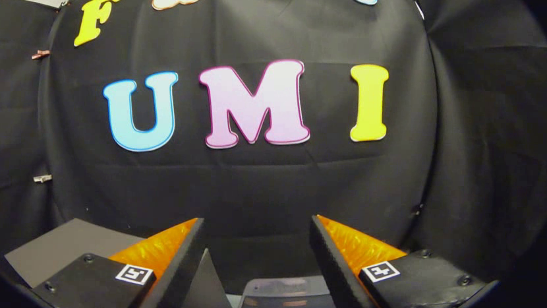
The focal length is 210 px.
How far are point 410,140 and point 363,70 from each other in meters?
0.37

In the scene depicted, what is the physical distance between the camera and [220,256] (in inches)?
31.93

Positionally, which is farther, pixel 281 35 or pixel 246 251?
pixel 246 251

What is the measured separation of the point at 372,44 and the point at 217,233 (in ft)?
3.39

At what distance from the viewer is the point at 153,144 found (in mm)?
697

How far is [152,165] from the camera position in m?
0.72

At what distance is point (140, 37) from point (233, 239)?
100.8 cm

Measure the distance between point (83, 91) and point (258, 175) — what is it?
0.90m

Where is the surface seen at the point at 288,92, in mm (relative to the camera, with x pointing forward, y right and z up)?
(668, 51, 231)

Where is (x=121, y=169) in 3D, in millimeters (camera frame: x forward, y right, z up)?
(719, -627, -97)

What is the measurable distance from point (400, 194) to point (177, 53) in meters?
1.09

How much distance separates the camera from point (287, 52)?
635 mm

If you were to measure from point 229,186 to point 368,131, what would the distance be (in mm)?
548

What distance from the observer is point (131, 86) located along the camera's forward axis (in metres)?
0.64

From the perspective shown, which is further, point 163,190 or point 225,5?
point 163,190

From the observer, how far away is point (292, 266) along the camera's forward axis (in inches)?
32.72

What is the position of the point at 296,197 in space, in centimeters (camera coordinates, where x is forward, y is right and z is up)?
(75.6, 8.3, -18.2)

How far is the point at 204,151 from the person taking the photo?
70.8 centimetres

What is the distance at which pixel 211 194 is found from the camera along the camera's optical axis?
0.75 m

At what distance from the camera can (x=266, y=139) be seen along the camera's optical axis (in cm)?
70.5
